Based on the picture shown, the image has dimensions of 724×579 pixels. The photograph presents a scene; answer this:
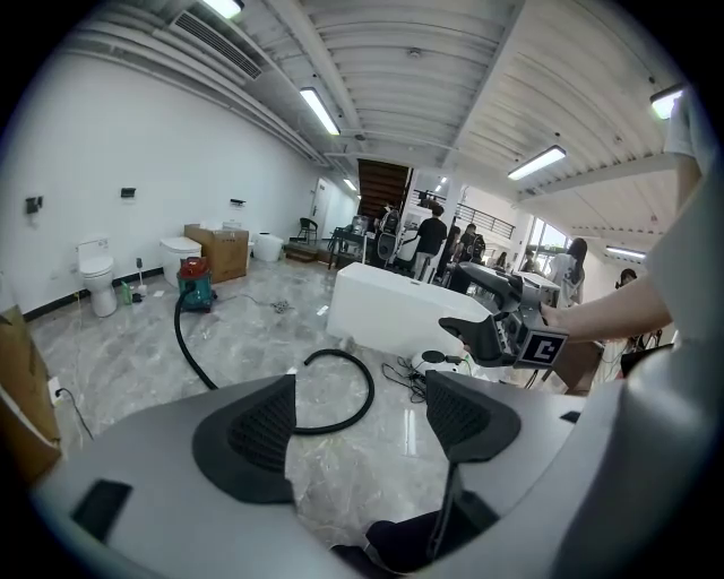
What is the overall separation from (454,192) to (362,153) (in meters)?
2.215

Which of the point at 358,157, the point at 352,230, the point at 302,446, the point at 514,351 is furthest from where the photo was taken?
the point at 352,230

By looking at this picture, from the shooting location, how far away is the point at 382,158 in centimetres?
326.5

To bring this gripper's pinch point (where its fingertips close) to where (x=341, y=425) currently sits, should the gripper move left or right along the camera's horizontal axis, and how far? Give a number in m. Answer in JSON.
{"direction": "left", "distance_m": 0.112}

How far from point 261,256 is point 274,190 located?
151.2 cm

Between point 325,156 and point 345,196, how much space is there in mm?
3402

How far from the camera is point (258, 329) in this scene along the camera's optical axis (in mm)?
1313

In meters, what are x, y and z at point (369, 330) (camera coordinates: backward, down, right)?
(-1.456, 0.340, 0.075)

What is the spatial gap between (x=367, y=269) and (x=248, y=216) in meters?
2.758

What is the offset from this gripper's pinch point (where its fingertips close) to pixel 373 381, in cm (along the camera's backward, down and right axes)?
(-102.8, 59.2, 8.7)

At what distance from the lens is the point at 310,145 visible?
2964 millimetres

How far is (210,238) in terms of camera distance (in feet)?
5.130

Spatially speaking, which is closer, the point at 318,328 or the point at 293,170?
the point at 318,328

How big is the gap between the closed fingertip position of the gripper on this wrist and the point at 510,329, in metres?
0.219

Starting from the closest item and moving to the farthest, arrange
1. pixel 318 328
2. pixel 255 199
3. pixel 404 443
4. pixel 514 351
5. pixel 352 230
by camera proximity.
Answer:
pixel 514 351
pixel 404 443
pixel 318 328
pixel 255 199
pixel 352 230

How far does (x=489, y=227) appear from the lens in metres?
5.269

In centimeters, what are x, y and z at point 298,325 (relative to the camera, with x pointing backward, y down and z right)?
(-154.4, 31.7, -59.0)

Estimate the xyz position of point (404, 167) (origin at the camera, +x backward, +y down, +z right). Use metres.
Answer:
(-3.558, -3.014, 1.063)

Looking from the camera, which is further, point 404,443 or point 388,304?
point 388,304

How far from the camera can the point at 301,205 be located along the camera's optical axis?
4.358 m

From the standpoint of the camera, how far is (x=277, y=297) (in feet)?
6.298

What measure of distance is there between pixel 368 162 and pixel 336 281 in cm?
385.0

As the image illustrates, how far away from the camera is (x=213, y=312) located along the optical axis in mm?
1301

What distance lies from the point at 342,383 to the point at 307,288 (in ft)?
5.317

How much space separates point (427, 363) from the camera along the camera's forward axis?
45.84 inches

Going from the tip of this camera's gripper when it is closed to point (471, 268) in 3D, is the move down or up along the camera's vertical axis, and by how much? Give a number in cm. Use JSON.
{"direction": "up", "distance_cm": 8.7}

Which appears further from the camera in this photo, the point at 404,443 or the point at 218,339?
the point at 218,339
